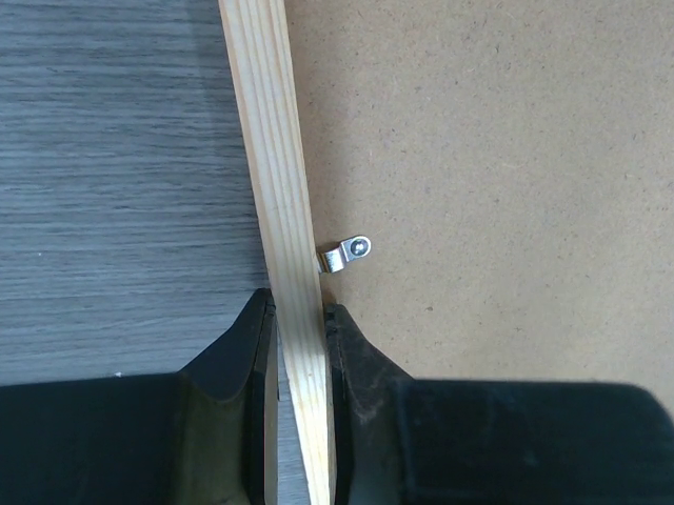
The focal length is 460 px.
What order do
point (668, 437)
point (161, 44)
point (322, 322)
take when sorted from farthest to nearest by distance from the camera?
point (322, 322), point (161, 44), point (668, 437)

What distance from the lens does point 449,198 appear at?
150mm

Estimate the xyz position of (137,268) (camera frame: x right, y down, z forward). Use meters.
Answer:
(-0.064, 0.005, 0.142)

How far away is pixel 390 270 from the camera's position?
158 mm

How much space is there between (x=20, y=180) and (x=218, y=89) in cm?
6.2

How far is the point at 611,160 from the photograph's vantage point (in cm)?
15.6

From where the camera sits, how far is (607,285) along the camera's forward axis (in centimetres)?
18.1

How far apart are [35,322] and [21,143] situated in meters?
0.06

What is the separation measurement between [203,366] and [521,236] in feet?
0.40

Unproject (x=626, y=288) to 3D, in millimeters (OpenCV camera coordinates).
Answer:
(114, 14, 183)

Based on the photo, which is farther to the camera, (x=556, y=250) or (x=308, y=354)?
(x=556, y=250)

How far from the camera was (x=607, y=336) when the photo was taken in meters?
0.19

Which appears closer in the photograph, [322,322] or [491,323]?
[322,322]

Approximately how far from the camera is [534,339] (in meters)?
0.18

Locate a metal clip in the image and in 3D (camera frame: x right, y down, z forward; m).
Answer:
[345,254], at (0.003, 0.001, 0.151)

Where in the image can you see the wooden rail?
(275, 159)

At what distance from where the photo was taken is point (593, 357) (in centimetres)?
19.5

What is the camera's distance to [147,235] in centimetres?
13.8

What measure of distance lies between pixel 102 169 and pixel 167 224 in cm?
2.4
